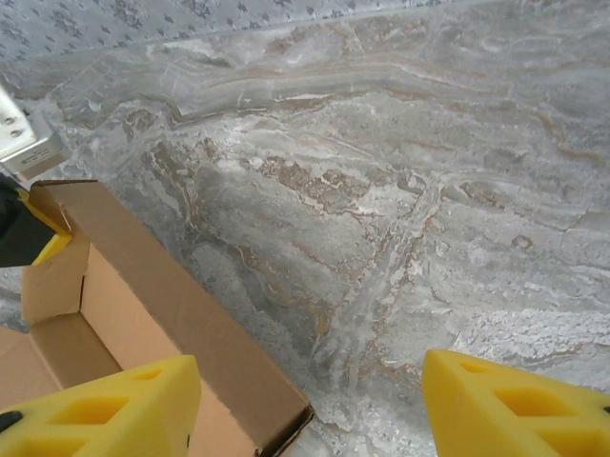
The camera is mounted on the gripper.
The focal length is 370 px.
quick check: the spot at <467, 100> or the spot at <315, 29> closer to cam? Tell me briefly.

The closer one is the spot at <467, 100>.

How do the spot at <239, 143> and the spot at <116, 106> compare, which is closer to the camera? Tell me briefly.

The closer one is the spot at <239, 143>.

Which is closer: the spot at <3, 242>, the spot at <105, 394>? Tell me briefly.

That's the spot at <105, 394>.

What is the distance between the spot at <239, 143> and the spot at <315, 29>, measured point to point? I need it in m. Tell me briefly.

My estimate is 0.170 metres.

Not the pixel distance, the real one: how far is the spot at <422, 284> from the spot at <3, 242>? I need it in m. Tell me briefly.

Straight line: 0.339 metres.

